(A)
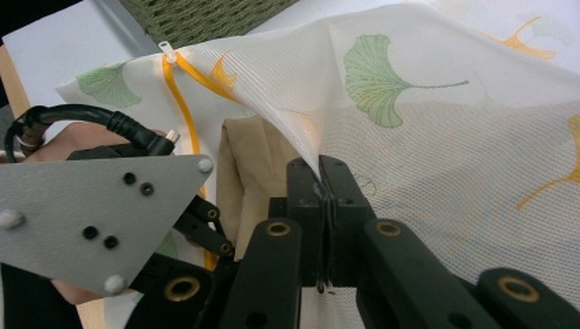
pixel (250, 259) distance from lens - 62 mm.
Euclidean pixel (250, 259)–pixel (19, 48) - 469 mm.
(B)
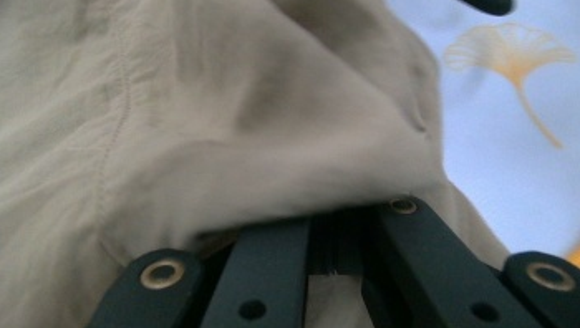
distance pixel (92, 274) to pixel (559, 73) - 182 mm.
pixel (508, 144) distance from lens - 131 mm.
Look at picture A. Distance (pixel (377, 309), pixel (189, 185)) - 78 mm.
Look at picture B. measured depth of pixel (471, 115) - 135 mm.
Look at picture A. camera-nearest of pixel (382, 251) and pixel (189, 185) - Pixel (382, 251).
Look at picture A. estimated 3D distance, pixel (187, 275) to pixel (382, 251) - 41 mm.
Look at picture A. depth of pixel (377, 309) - 68 mm.
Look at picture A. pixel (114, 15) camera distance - 369 mm.
